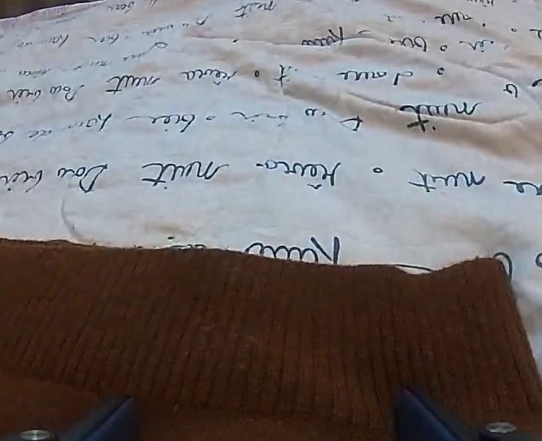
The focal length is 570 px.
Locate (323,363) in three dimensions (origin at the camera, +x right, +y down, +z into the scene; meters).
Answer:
(0.013, 0.036, 0.140)

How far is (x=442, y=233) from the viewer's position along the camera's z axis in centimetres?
19.9

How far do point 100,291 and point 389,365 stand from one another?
0.287ft

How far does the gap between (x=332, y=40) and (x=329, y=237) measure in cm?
24.1

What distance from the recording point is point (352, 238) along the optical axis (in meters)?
0.21

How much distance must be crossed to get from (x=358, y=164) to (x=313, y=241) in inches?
2.33

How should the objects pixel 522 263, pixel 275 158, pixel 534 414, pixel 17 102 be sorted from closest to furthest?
pixel 534 414 < pixel 522 263 < pixel 275 158 < pixel 17 102

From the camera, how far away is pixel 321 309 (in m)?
0.15

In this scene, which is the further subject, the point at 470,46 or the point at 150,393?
the point at 470,46

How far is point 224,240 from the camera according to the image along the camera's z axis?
0.727 feet

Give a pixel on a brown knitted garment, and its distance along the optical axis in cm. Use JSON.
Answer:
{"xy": [124, 364], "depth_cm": 14.6}

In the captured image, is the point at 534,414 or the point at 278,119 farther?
the point at 278,119

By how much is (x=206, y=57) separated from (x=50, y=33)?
263 mm

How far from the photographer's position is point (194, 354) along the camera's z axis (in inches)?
5.65

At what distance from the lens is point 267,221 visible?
228 mm

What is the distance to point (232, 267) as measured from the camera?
6.52 inches

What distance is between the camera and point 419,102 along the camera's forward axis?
0.30 m

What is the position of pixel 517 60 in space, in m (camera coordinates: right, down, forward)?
(0.159, -0.106, 0.338)
